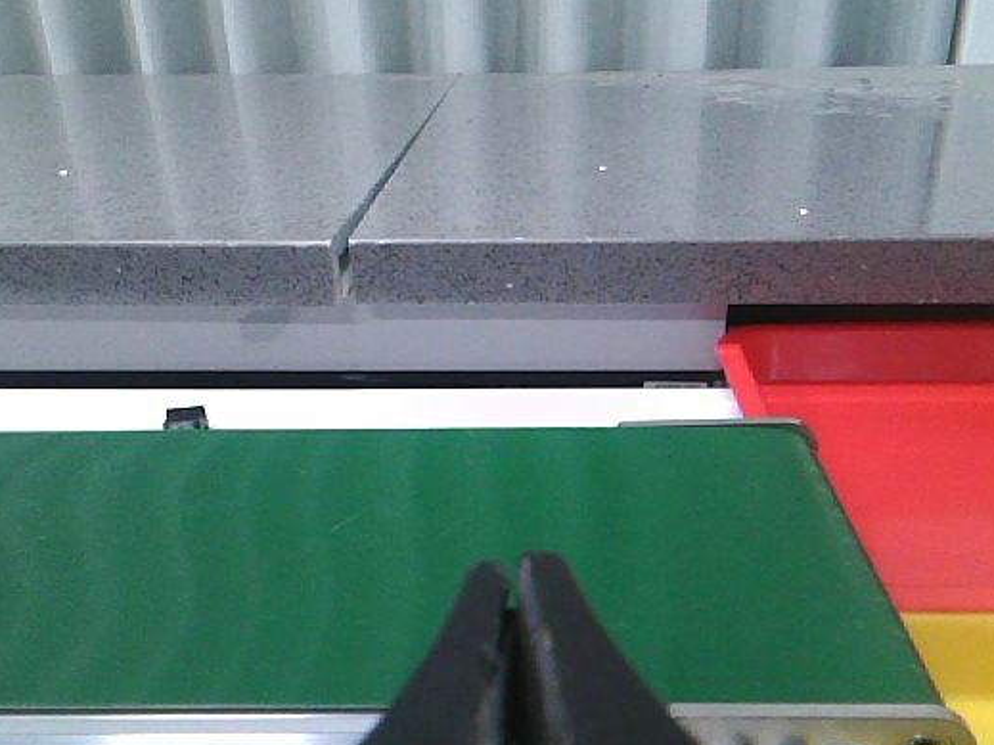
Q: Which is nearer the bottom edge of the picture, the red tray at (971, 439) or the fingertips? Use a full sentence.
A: The fingertips are nearer the bottom of the picture than the red tray at (971, 439).
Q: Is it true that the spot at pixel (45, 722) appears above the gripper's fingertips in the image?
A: No.
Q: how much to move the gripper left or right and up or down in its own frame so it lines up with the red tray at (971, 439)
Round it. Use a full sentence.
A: Aligning the claw with the red tray at (971, 439) in the gripper frame takes 24 cm to the right and 13 cm down.
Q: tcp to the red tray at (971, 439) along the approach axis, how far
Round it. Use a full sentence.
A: The remaining forward travel before the fingers are even with the red tray is 36 cm.
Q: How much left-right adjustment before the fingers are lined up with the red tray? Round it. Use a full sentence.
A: Relative to the jaws, the side-to-side position of the red tray is 24 cm to the right.
